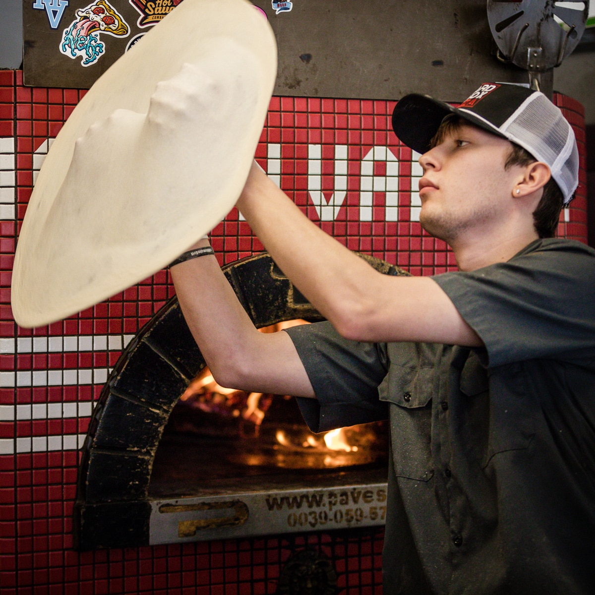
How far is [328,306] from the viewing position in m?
1.06

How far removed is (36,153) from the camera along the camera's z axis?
2125 millimetres

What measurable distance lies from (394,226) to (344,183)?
0.28 metres

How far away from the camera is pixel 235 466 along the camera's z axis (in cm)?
250

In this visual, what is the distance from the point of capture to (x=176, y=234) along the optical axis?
2.99 feet

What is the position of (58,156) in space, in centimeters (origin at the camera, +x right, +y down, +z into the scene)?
(-58, -34, 137)

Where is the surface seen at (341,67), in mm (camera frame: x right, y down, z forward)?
(183, -950, 2324)

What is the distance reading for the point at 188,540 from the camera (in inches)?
85.4

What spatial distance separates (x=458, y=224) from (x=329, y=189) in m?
1.01

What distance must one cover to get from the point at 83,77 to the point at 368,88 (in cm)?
113

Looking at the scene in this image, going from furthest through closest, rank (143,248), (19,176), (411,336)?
(19,176), (411,336), (143,248)

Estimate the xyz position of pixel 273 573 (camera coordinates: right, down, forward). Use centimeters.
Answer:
(-10, 117, 238)

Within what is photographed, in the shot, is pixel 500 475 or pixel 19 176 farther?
pixel 19 176

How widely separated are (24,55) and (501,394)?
6.65 feet

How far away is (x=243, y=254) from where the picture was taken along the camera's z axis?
2303 mm

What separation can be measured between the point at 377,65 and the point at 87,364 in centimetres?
169

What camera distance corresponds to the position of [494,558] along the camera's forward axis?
121cm

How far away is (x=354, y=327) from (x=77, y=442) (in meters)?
1.55

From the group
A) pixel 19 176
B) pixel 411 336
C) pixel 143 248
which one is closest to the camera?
pixel 143 248

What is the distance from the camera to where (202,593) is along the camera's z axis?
91.1 inches

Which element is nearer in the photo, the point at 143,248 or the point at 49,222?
the point at 143,248

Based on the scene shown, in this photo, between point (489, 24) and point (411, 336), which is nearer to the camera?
point (411, 336)

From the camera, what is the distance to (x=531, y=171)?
142 cm
